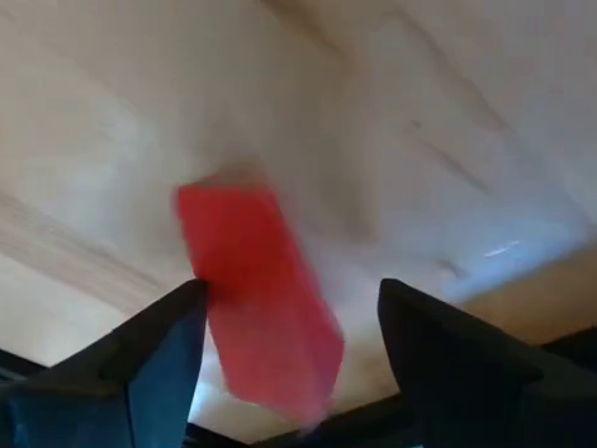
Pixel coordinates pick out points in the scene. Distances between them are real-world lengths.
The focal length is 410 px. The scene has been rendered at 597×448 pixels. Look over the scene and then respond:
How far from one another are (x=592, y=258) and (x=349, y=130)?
2.64 inches

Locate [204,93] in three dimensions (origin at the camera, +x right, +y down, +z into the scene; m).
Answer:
(-0.018, -0.025, 0.078)

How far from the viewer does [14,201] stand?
0.326 ft

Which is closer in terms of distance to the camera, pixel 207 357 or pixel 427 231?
pixel 427 231

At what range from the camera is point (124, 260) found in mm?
113

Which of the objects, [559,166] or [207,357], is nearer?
[559,166]

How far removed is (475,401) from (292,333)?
0.060 meters

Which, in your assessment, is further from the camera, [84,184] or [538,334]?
[538,334]

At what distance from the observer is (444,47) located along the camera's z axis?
0.071 m

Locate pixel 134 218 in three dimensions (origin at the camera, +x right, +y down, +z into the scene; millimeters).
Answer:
(-42, -1, 101)

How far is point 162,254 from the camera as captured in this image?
109mm

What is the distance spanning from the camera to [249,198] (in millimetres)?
94

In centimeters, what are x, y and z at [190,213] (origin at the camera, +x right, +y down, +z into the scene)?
(-2.6, -0.2, 9.8)

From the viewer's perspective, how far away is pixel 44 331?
0.465 ft

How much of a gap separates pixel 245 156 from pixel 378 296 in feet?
0.183

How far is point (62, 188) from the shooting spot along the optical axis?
3.77 inches

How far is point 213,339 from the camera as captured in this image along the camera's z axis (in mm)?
126

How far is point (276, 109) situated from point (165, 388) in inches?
2.17

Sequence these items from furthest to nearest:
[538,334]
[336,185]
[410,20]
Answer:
[538,334], [336,185], [410,20]

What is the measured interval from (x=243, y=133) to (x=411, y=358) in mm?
59

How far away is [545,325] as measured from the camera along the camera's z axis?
0.398 ft

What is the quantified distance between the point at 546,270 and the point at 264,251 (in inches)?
2.73

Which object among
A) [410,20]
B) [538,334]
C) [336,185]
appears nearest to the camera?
[410,20]
